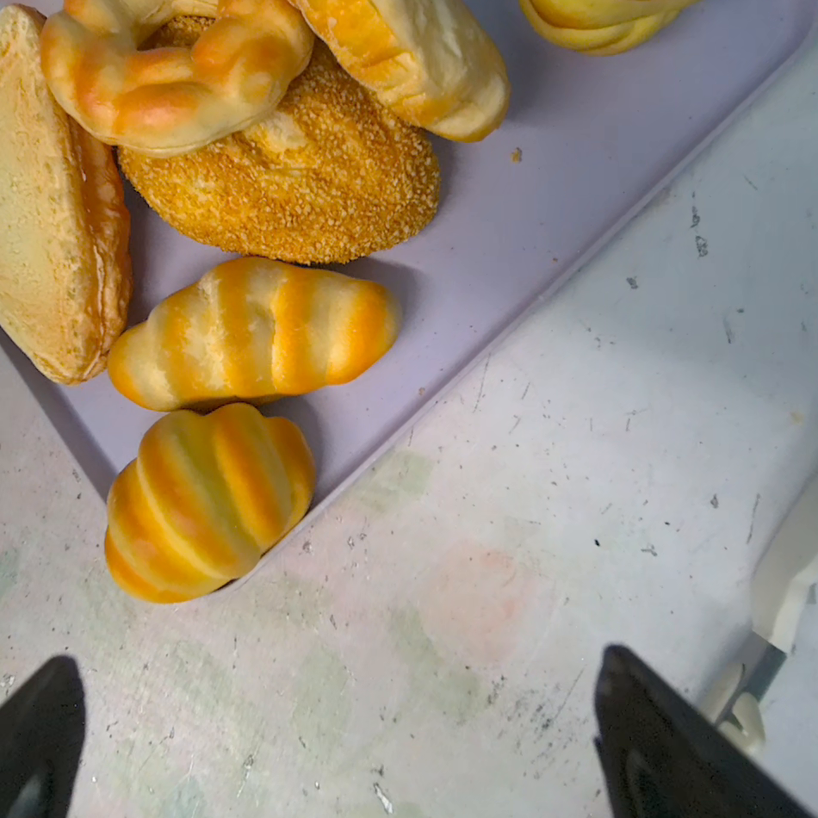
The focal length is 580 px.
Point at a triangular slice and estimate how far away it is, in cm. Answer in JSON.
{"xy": [31, 201], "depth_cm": 25.1}
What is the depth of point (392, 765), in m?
0.24
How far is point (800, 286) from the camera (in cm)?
24.5
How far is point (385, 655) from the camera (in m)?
0.25
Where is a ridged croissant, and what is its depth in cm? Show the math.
Pixel: (272, 331)
Edge pixels: (115, 342), (399, 317)
Apparent size = √((399 - 115)² + (342 - 317)²) = 285 px
Physical size ≈ 12.4 cm
Depth = focal length × physical size / apparent size = 580 × 12.4 / 285 = 25.2 cm
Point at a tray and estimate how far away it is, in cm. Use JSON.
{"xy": [610, 122], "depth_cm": 26.4}
